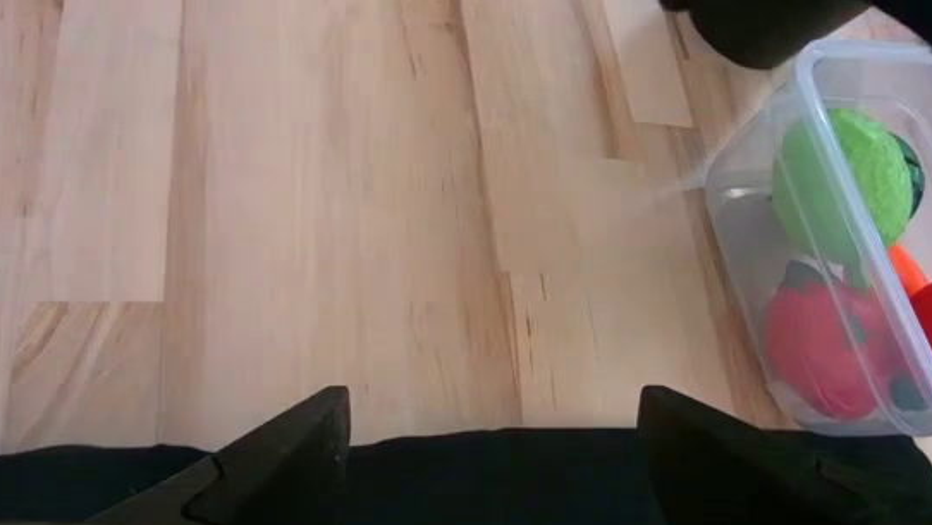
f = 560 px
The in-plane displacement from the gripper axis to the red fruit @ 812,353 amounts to 14.3 centimetres right and 4.4 centimetres down.
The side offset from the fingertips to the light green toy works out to 13.4 centimetres right.
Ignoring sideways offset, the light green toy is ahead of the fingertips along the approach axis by 13.6 centimetres.
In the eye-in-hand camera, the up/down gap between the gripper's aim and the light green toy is 2.4 centimetres up.
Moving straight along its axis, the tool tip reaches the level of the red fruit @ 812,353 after 12.1 centimetres.
